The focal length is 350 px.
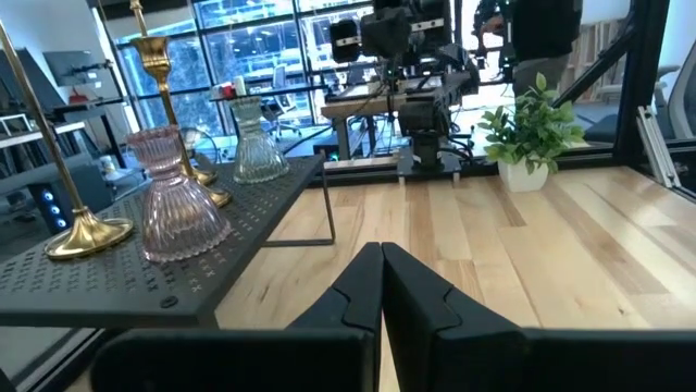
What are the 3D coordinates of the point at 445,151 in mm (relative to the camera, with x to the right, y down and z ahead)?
(205, -103, 759)

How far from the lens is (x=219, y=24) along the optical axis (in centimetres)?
425.7

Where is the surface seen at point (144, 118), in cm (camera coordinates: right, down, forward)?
(-264.6, -104.8, 448.4)

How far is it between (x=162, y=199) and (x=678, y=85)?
2222mm

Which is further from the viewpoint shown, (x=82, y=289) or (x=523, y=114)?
(x=523, y=114)

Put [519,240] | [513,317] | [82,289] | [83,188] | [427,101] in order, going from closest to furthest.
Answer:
[82,289] < [513,317] < [519,240] < [427,101] < [83,188]

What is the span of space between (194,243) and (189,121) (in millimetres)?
4983

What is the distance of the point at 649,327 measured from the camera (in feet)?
1.053

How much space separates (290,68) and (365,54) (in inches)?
159.64

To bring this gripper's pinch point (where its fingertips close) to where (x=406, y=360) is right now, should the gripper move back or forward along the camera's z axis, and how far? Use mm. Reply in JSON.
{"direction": "back", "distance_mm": 33}

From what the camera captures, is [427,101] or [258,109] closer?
[258,109]

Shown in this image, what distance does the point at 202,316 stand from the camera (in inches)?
8.22

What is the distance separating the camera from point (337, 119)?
200.8 centimetres

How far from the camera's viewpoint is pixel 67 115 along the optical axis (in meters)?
3.581

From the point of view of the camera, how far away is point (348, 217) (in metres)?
0.627

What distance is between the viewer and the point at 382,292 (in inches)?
3.14

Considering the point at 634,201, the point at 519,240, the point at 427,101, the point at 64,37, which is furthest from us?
the point at 64,37

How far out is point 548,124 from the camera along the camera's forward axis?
55.6cm

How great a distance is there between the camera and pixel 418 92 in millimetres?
680

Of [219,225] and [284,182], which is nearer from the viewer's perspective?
[219,225]

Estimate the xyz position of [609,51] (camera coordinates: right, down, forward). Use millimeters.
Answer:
(448, -256, 601)

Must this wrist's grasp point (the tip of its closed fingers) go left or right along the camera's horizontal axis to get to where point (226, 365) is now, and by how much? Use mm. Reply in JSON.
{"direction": "left", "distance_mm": 23}

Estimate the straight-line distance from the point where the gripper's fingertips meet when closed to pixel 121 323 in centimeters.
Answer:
19.2

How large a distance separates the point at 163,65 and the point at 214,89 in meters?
4.537

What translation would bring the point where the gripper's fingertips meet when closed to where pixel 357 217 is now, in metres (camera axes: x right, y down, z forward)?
(0.002, 0.011, 0.513)

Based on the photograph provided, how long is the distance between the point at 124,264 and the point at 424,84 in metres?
0.584

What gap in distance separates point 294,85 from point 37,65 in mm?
2591
